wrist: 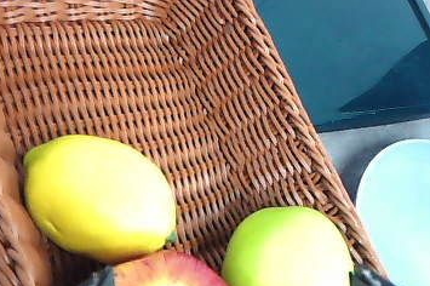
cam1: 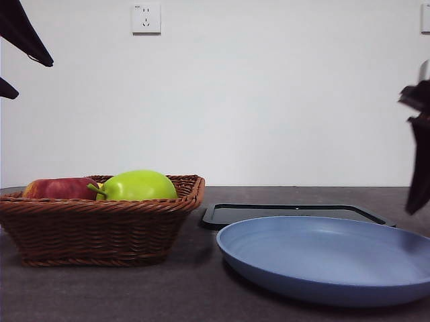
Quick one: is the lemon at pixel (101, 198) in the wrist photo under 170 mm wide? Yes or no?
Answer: Yes.
